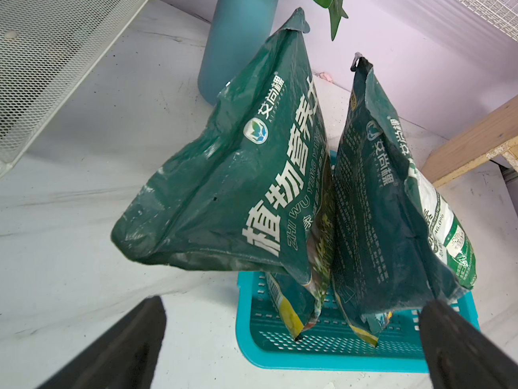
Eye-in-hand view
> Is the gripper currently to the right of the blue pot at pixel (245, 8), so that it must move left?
yes
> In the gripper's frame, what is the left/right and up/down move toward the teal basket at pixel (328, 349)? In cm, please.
To line the gripper up with the teal basket at pixel (328, 349) in its own frame, it should move 3.2 cm right and 21.7 cm down.
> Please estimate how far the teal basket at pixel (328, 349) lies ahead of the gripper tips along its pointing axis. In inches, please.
The forward offset of the teal basket at pixel (328, 349) from the gripper's fingertips along the tool axis is 4.5 in.
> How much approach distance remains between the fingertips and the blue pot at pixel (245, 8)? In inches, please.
The along-axis distance from the fingertips to the blue pot at pixel (245, 8) works out to 13.0 in.
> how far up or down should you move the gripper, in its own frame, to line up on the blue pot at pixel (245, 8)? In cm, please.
The TCP, moving up or down in the tool frame to center on the blue pot at pixel (245, 8), needs to go 9.9 cm up.
